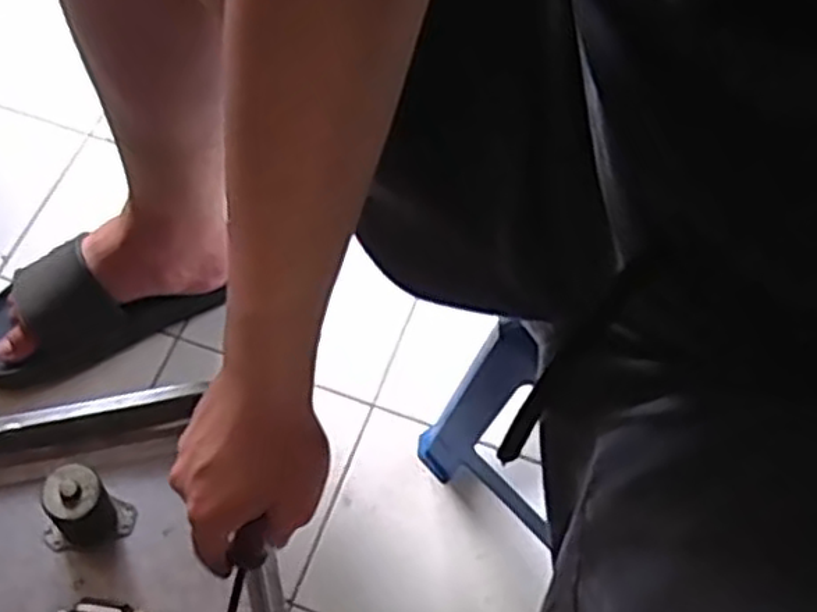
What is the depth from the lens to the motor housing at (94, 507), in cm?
72.3
